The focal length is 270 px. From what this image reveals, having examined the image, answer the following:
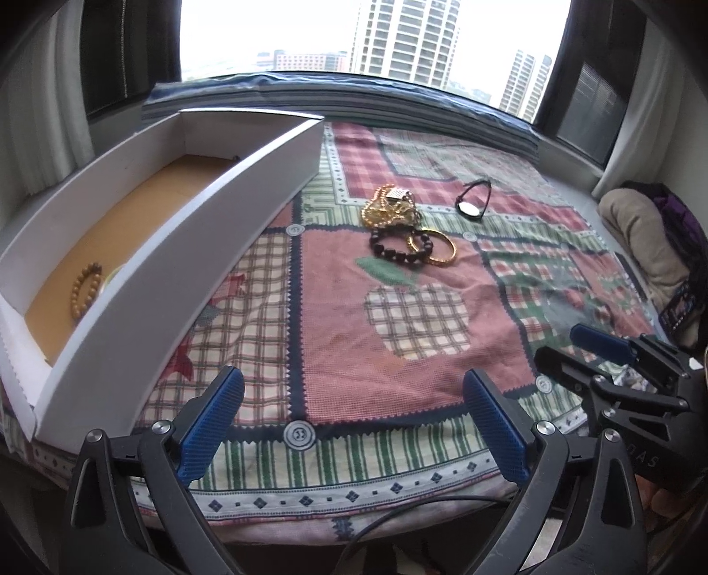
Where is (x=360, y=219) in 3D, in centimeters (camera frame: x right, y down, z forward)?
(1.2, -9.9, 35.9)

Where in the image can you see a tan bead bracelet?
[84,290]

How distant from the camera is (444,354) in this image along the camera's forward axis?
0.23m

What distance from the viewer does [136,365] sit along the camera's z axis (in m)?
0.16

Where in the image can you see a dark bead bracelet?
[398,246]

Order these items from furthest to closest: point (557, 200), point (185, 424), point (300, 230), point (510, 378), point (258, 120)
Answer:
point (557, 200), point (258, 120), point (300, 230), point (510, 378), point (185, 424)

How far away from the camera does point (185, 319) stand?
0.704 ft

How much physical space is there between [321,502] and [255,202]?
28.9cm

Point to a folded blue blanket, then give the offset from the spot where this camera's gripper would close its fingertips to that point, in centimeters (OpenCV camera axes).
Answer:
(354, 93), offset (0.7, -53.3, 42.0)

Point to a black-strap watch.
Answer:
(471,204)

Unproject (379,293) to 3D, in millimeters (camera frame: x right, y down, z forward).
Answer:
(29, 0, 282)

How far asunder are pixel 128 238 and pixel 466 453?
1.521 ft

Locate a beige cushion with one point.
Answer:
(642, 239)

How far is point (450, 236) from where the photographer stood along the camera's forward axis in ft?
1.19

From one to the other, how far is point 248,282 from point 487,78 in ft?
3.25

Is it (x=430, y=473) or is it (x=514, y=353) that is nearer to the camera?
(x=430, y=473)

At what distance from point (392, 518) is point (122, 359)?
22.8 centimetres

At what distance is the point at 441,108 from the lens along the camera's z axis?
58.8cm

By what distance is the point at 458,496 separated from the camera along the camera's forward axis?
16.1 centimetres

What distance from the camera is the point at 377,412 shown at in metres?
0.20

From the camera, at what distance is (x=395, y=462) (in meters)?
0.18

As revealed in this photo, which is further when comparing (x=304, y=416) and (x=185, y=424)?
(x=304, y=416)

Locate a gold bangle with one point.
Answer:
(436, 248)
